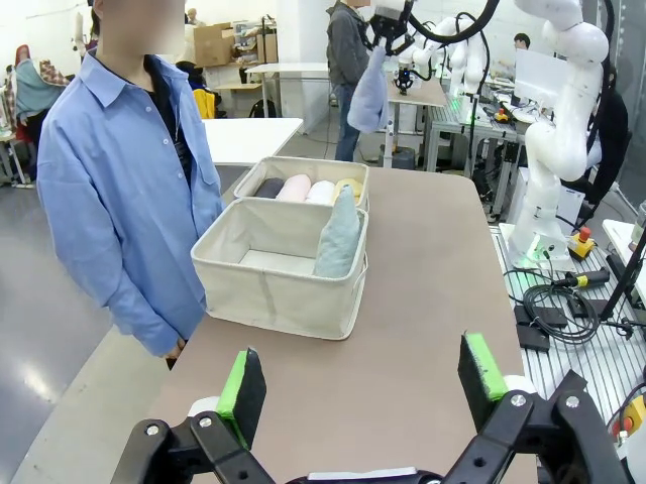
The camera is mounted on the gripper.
The distance from the camera to point (130, 256) is 69 cm.
The distance from the camera to point (146, 391) is 143 cm.
The distance from the camera to point (510, 159) is 232 cm.
The distance from the camera to point (198, 359) is 59 cm.
The distance from the camera to point (533, 371) is 69 cm.
